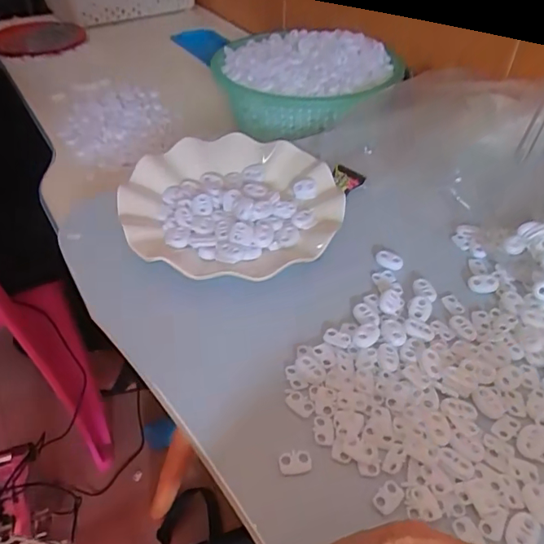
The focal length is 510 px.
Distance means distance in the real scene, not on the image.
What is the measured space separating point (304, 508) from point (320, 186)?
267 mm

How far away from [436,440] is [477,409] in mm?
39

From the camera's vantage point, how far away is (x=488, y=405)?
0.32m

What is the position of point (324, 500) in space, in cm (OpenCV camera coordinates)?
(2.9, 12.4, 27.7)

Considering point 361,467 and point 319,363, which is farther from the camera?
point 319,363

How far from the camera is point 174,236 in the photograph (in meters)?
0.40

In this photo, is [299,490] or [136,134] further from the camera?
[136,134]

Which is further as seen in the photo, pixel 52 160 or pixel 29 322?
pixel 29 322

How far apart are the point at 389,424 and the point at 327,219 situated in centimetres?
17.6

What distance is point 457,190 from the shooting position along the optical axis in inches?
17.39

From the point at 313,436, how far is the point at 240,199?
0.665 feet

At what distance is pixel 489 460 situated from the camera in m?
0.29

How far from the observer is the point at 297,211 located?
42.7 cm

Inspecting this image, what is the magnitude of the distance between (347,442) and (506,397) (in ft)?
0.36

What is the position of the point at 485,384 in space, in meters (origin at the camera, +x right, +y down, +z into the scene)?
(0.136, 0.072, 0.326)

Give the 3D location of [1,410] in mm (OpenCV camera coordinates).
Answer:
(-736, 377, 1387)

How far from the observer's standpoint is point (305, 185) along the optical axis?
1.455 feet

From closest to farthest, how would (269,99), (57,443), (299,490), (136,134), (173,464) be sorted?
1. (299,490)
2. (269,99)
3. (136,134)
4. (173,464)
5. (57,443)

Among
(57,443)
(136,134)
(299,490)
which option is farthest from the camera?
(57,443)

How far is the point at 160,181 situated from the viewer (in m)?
0.49

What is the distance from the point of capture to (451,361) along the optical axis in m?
0.34

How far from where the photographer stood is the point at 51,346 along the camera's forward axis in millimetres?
849

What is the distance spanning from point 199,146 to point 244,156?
0.05 metres
